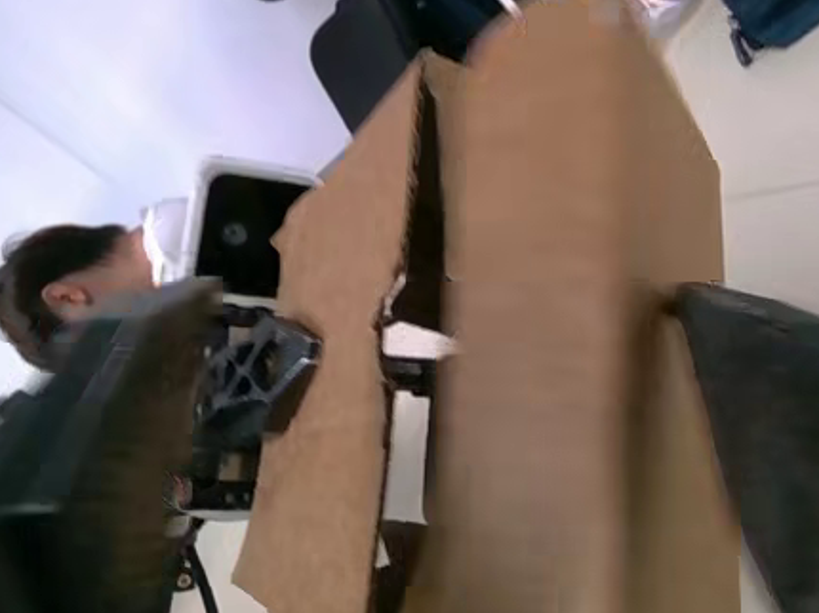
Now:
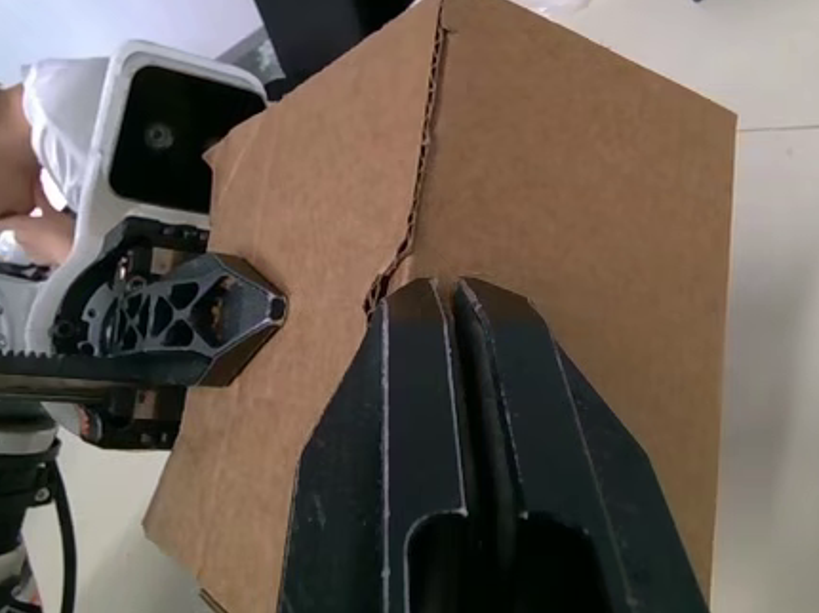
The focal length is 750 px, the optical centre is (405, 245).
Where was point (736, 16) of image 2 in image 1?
[784, 75]
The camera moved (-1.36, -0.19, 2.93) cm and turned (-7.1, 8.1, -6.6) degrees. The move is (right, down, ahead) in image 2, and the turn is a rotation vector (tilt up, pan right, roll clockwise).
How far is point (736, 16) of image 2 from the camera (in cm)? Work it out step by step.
Same point in image 1: (784, 75)
Lens distortion: small
Without the rotation = (784, 75) rotated by (7.1, -8.1, 6.6) degrees = (690, 26)
Shift in x = 690 - 736 = -46 px
Pixels from centre = 690 - 405 = 285 px
Depth = (focal length * move right - pixels from centre * move ahead) / shift = (750 * (-1.36) - 285 * 2.93) / (-46) = (-1020 - 835.05) / (-46) = -1855.05 / (-46) = 40.3 cm
